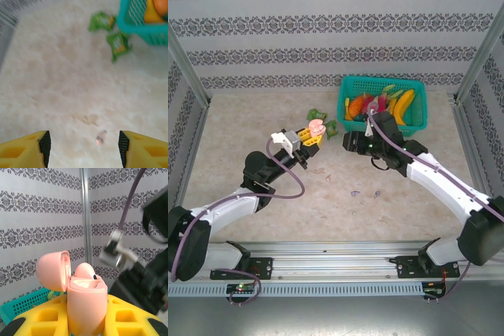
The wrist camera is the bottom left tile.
which one closer to camera, the pink charging case at 86,295 or pixel 15,258? Answer in a sentence.

The pink charging case at 86,295 is closer.

how far is pixel 122,176 from pixel 88,241 in real life
I need it in m. Tell me briefly.

Straight line: 0.397 meters.

Depth to pixel 88,241, please. I need it in m. Tell me briefly.

Maybe 0.869 meters.

Find the depth of pixel 77,293. I need it in m. Tell me briefly.

Depth: 0.062 meters.

How far off is pixel 158,245 from whoever took this picture? I need it in m. Tell me briefly.

Around 0.647 meters.

How far is pixel 16,190 from where the picture was taken? I need it in m. Tell me briefly.

About 0.525 meters from the camera.

So how far away from us is pixel 122,176 in this picture? I need it in m. Tell me briefly.

Approximately 0.689 meters.

0.047 meters — is pixel 96,315 closer than that to the camera? (Y/N)

N

